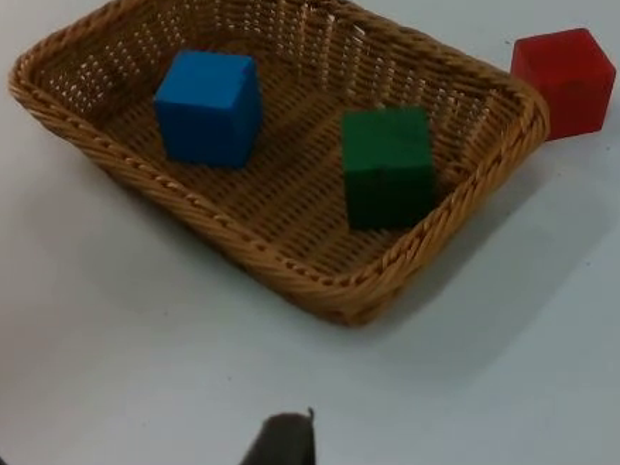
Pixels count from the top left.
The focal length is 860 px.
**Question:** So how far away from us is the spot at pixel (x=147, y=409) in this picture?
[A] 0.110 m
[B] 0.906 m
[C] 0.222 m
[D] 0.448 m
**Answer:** D

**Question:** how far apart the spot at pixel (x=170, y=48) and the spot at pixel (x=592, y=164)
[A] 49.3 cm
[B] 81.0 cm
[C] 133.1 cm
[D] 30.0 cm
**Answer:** D

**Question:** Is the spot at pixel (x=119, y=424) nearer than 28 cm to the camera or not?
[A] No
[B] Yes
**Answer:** A

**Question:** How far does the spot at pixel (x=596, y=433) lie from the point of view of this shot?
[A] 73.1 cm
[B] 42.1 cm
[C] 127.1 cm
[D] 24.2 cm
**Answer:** B

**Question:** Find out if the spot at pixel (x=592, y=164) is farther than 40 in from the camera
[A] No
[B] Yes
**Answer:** A

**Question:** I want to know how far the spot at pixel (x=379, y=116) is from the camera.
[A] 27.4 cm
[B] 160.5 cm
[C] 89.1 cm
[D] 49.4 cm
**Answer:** D

